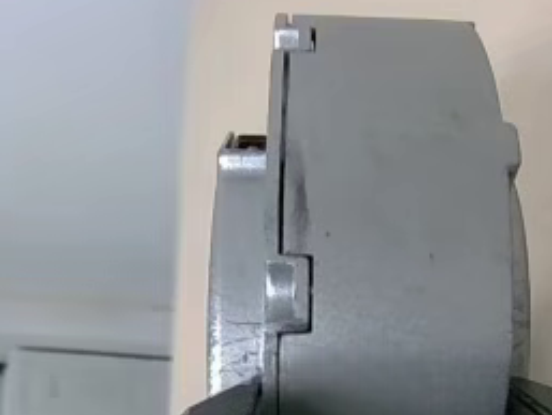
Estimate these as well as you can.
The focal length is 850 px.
Question: What distance is the spot at (357, 229) from the camera at in inches?
Answer: I'd estimate 3.6 inches.

Question: Say whether the motor housing at (387, 336) is located less than 2 inches from the camera that shot this.
Answer: no

Question: For this image, determine the depth of the spot at (333, 340). I need it in inches.
Answer: The depth is 3.4 inches.

Question: Checking: how far is the lid at (241, 272) from my camera right now in inches?
Answer: About 3.9 inches from the camera.

Question: How far is it from the spot at (333, 340) over to the spot at (484, 302) in inches?
Answer: About 0.6 inches.

Question: Tell me the distance from the viewpoint to the spot at (258, 252). I need it in inches.
Answer: 3.9 inches, roughly.

Question: How far is the spot at (349, 394) from where the picture was taken in inches?
Answer: Looks like 3.4 inches.

